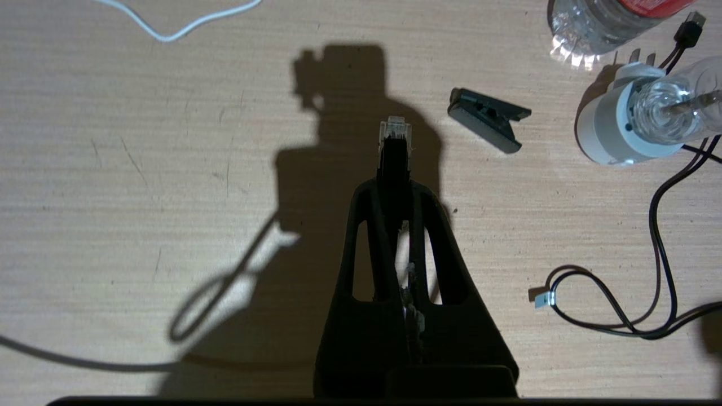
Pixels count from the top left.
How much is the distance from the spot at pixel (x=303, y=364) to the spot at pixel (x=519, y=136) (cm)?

22.9 centimeters

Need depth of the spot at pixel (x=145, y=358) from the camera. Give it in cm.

25.2 centimeters

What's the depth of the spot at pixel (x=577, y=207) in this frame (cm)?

27.3 centimeters

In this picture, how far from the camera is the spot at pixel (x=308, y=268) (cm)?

26.0 centimeters

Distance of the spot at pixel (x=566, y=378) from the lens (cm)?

26.9 centimeters

